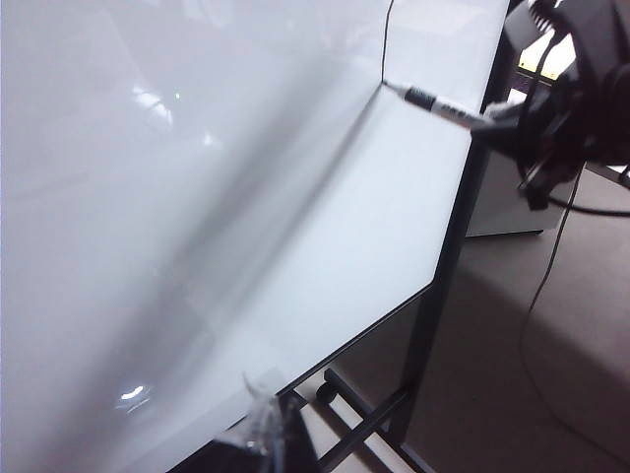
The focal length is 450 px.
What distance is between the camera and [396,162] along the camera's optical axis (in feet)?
1.673

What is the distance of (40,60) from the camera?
24.1 cm

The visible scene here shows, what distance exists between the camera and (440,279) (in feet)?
2.566

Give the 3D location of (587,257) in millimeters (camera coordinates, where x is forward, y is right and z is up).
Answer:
(1887, 1108, -84)

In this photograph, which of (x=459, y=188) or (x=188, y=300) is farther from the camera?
(x=459, y=188)

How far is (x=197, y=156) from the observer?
1.092 ft

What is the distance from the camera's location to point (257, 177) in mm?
381

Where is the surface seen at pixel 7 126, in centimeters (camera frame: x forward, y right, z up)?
(24.6, -17.4, 6.1)

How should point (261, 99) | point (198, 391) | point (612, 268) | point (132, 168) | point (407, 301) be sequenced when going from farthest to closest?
point (612, 268) → point (407, 301) → point (198, 391) → point (261, 99) → point (132, 168)

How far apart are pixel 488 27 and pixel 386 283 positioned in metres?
0.350

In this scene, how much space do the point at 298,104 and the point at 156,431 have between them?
360mm

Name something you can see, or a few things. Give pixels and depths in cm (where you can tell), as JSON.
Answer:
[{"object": "board", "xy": [409, 158], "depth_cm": 52.3}, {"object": "cable", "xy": [549, 267]}, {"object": "castor", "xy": [323, 391], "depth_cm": 133.8}]

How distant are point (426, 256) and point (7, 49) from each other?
0.590 metres

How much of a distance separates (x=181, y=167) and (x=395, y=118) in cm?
23.8

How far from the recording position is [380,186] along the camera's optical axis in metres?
0.513

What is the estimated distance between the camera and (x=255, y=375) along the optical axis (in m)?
0.540

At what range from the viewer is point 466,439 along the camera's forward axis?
1271 millimetres

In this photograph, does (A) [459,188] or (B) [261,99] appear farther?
(A) [459,188]
